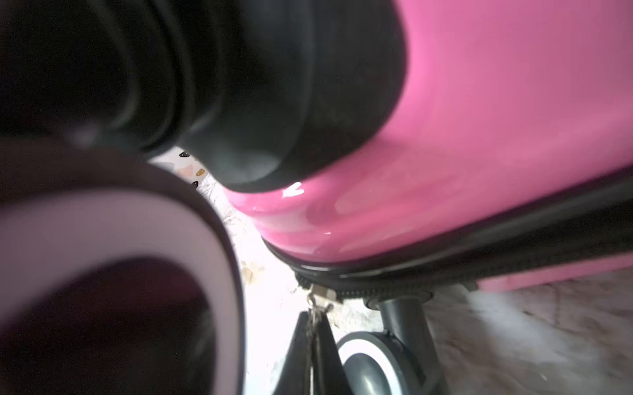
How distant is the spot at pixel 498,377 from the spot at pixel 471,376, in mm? The distance is about 13 mm.
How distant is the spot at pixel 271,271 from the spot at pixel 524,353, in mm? The distance is about 220 mm.
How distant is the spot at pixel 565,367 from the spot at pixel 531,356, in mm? The distance is about 12 mm.
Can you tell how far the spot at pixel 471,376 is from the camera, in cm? About 12.8 cm.
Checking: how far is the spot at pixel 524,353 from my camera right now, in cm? Roughly 12.0 cm.
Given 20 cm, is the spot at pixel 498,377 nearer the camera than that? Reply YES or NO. YES
